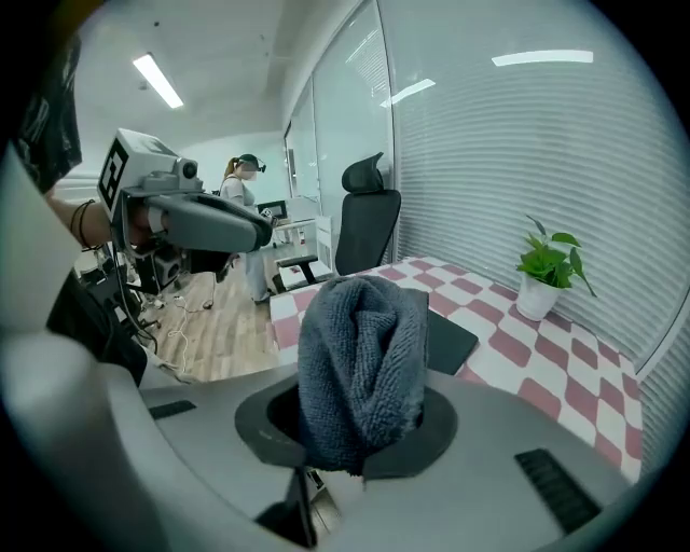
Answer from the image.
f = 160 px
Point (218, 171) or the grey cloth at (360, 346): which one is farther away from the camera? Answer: Point (218, 171)
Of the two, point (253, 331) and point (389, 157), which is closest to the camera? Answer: Point (389, 157)
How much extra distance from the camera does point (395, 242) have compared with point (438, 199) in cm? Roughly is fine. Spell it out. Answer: Twenty-eight centimetres
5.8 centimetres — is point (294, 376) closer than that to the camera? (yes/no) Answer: No
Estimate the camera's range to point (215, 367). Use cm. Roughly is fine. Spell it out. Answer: Ninety-five centimetres
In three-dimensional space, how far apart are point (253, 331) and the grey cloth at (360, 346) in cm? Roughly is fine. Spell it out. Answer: One hundred fifty-eight centimetres
